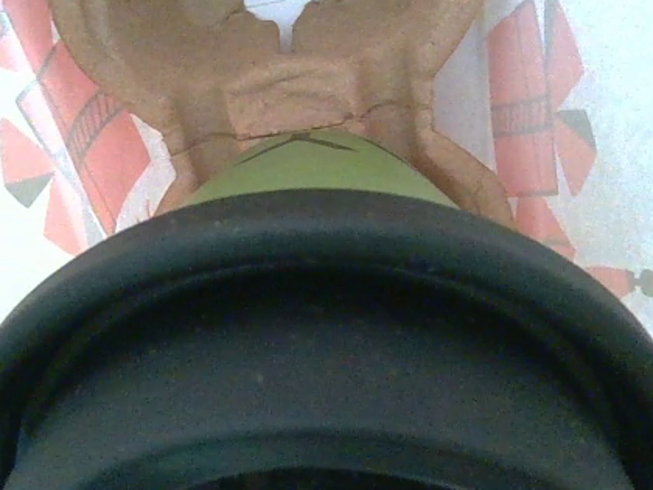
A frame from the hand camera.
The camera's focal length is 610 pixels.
Input: 10 inches: is point (86,175) farther than that from the camera? (Y/N)
Output: N
Input: What's the distance to point (171,28) from the camera position? Answer in a sentence.
Output: The range from the camera to point (171,28) is 6.9 inches.
Input: Any idea how far point (280,134) is from point (437,38)? Answer in a sentence.
Output: Between point (280,134) and point (437,38), the distance is 1.9 inches.
